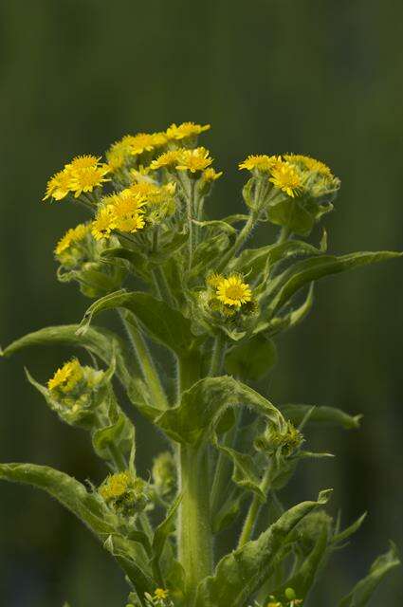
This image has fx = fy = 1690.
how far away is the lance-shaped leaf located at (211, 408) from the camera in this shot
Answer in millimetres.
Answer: Approximately 714 mm
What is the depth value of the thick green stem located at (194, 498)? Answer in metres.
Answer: Approximately 0.739 m
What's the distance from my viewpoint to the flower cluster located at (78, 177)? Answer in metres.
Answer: Approximately 0.707 m
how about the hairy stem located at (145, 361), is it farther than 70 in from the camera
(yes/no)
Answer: No
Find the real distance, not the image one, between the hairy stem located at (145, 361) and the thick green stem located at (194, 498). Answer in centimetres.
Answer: Approximately 6.5 cm
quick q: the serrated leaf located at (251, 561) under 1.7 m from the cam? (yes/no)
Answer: Yes
